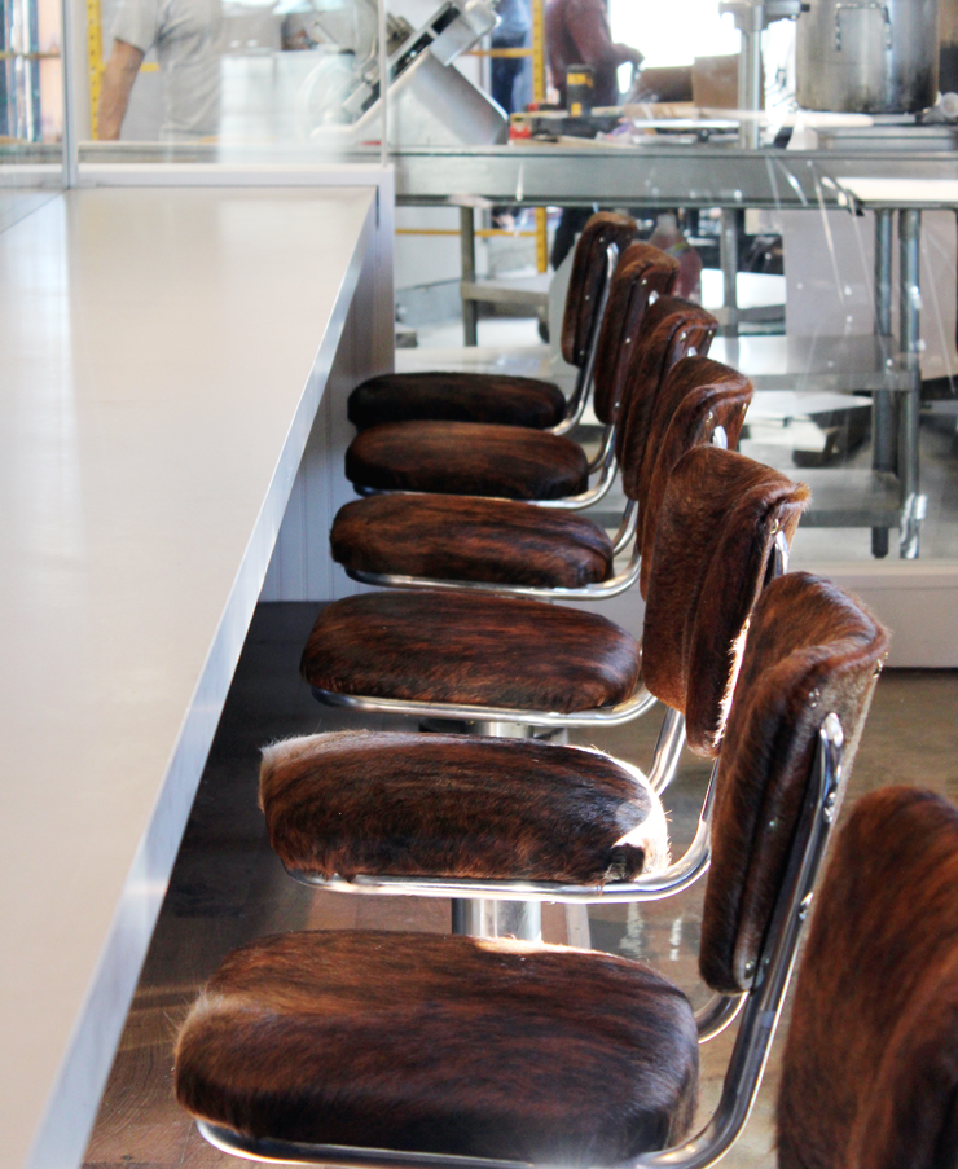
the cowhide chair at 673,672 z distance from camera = 229 centimeters.
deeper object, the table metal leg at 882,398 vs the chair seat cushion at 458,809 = The table metal leg.
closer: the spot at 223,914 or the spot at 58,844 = The spot at 58,844.
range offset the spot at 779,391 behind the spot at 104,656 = 307 centimeters.
